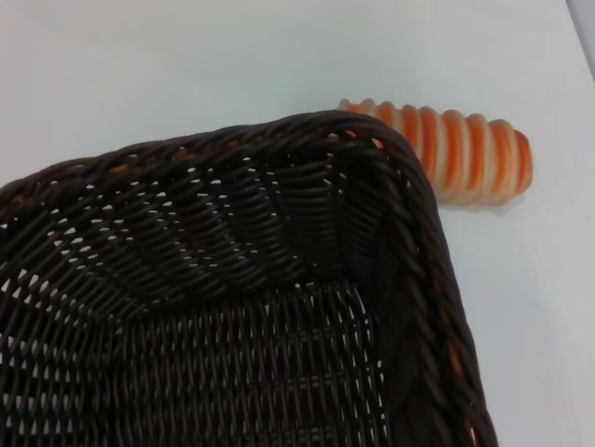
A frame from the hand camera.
The vector from the spot at pixel 567,95 to the long bread located at 465,154 has a length of 17 cm.
From where the picture was taken, the long bread located at 465,154 is about 35 cm away.
The spot at pixel 107,135 and the spot at pixel 492,122 are 25 cm apart.
The spot at pixel 476,124 appears at a camera distance of 37 cm.
Comparing how far the spot at pixel 80,342 and the spot at pixel 42,131 are from the camera, the nearer is the spot at pixel 80,342.
The z-distance from the camera to the spot at pixel 492,122 is 38 cm.
